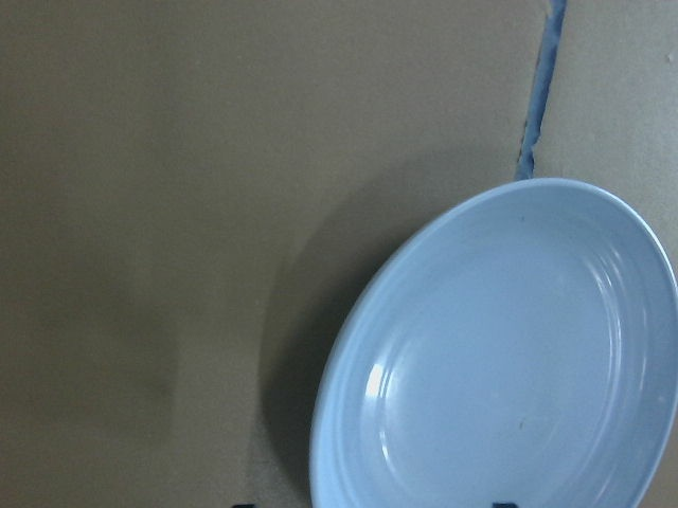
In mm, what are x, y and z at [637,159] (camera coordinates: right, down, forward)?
(152, -50, 252)

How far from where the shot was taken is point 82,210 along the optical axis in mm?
154

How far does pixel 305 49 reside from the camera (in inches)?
6.87

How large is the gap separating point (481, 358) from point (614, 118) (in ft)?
0.444

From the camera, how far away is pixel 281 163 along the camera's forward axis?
0.177m

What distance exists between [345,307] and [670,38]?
21.8 cm

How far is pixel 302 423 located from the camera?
19.6cm

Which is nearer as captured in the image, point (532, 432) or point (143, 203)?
point (143, 203)

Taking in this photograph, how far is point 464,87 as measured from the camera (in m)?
0.203

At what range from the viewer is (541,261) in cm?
22.9

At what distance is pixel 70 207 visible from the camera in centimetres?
15.2

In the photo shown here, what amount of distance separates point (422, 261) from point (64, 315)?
0.125 m

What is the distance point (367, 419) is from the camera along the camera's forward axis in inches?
7.87

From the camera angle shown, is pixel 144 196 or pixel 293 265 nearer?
pixel 144 196

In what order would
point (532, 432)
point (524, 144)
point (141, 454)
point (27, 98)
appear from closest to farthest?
point (27, 98), point (141, 454), point (524, 144), point (532, 432)

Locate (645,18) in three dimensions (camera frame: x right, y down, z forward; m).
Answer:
(0.150, -0.117, 0.239)

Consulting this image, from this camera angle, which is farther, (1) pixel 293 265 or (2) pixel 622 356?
(2) pixel 622 356

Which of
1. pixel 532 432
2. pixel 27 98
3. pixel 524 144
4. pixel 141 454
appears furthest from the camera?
pixel 532 432

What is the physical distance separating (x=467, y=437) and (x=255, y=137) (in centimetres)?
16.2

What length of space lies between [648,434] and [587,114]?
16.9 cm

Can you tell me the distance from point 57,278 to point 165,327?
37 mm

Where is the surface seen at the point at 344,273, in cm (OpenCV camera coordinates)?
(0.2, 0.7, 19.3)

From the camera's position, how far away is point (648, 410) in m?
0.258
